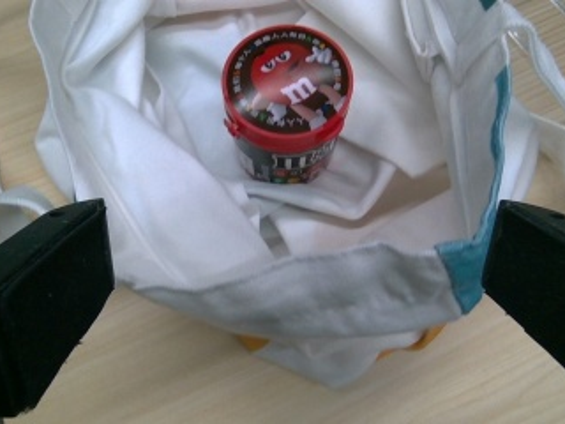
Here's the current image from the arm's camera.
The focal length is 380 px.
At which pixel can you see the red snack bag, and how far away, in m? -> I can't spot any red snack bag.
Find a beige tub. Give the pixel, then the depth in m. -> I can't see the beige tub here.
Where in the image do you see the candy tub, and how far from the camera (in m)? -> column 288, row 98, 0.181 m
